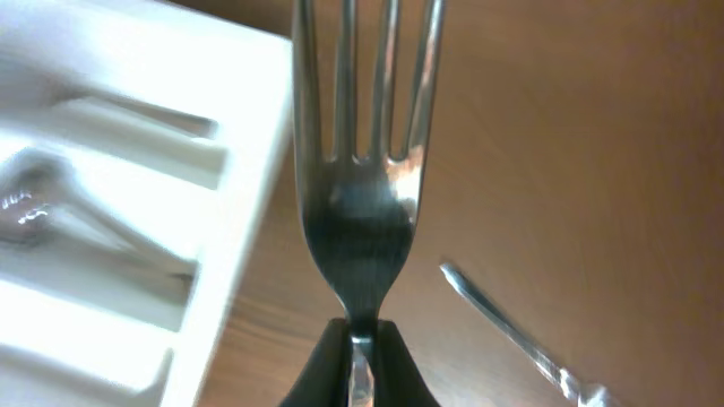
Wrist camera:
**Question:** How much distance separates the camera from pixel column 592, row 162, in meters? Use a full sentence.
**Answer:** Relative to the camera, pixel column 592, row 162 sits at a depth of 0.29 m.

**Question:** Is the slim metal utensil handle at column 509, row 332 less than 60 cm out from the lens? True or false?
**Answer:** True

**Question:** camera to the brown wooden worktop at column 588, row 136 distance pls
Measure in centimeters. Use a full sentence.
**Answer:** The brown wooden worktop at column 588, row 136 lies at roughly 30 cm from the camera.

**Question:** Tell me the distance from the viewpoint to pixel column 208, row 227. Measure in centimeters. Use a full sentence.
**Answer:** The z-distance from the camera to pixel column 208, row 227 is 30 cm.

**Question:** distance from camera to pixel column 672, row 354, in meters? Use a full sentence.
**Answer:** In camera coordinates, pixel column 672, row 354 has a depth of 0.29 m.

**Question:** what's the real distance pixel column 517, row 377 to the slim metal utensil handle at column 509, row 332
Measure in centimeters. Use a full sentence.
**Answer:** The straight-line distance between pixel column 517, row 377 and the slim metal utensil handle at column 509, row 332 is 4 cm.

